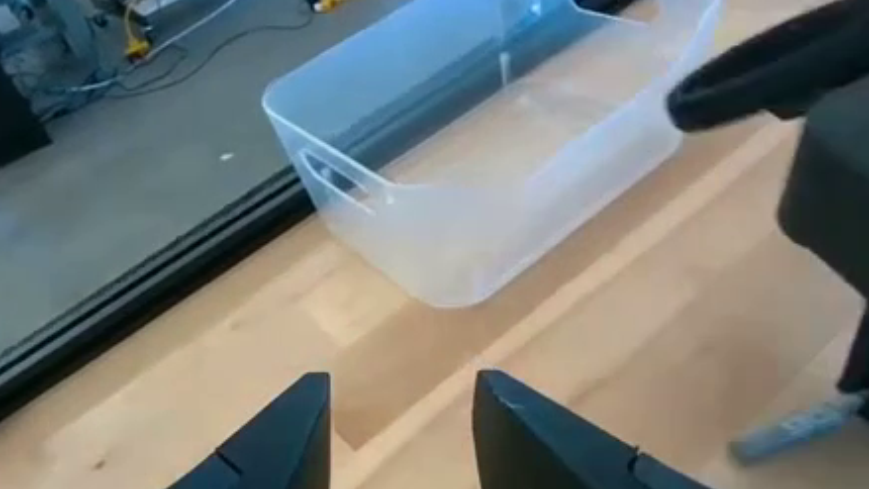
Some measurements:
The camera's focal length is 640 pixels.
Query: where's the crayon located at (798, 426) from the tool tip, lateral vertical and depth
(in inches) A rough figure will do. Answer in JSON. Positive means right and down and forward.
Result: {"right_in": 6, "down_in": 3, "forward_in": 4}
